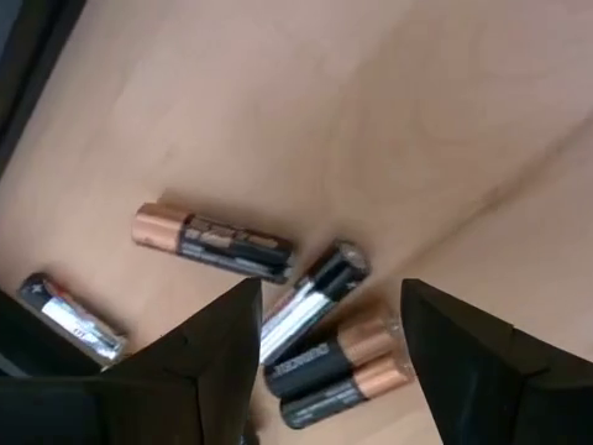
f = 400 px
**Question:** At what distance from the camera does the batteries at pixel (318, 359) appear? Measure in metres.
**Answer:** I'd say 0.12 metres.

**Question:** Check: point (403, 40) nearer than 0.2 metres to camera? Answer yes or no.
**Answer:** Yes

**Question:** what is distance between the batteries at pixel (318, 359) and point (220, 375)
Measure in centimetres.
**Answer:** About 6 centimetres, straight-line.

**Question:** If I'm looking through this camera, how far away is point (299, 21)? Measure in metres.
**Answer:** Point (299, 21) sits about 0.10 metres away.

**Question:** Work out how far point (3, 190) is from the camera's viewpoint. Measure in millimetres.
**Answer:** Roughly 140 millimetres.

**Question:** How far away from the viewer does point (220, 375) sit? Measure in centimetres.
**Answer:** Roughly 7 centimetres.

